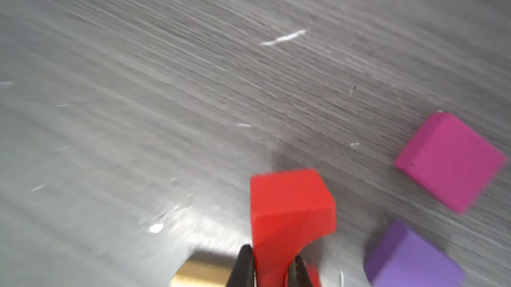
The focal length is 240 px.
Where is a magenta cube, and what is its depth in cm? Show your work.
Location: (448, 158)
Opposite edges: (427, 189), (474, 131)
Apparent span = sqrt((474 - 427)^2 + (189 - 131)^2) = 75 px
Actual span: about 3.0 cm
Depth = focal length * actual span / apparent span = 240 * 3.0 / 75 = 9.6 cm
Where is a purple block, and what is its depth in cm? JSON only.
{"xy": [417, 276], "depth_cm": 10.7}
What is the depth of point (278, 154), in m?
0.126
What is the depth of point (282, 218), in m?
0.081
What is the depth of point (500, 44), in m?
0.116
